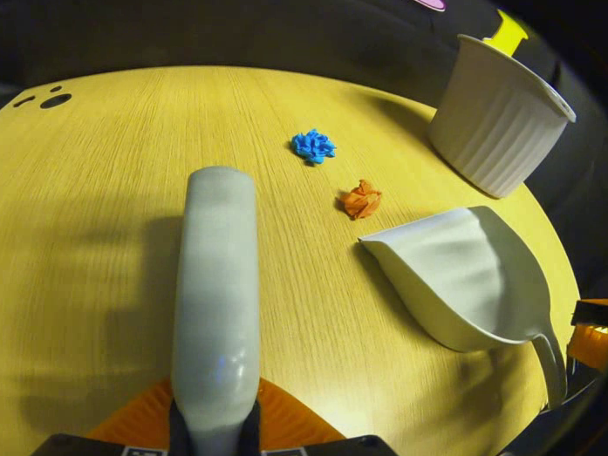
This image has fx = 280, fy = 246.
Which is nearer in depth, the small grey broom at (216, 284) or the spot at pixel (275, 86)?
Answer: The small grey broom at (216, 284).
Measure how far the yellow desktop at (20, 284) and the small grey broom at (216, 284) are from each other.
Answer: 17.6 centimeters.
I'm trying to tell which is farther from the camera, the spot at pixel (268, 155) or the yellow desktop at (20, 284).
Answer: The spot at pixel (268, 155).
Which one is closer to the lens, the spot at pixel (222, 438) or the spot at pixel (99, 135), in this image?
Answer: The spot at pixel (222, 438).
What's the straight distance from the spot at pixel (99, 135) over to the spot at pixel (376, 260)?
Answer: 33.4 centimeters.
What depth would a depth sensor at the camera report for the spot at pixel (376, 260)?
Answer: 24.1 centimeters.
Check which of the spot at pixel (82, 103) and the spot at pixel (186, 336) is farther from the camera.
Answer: The spot at pixel (82, 103).
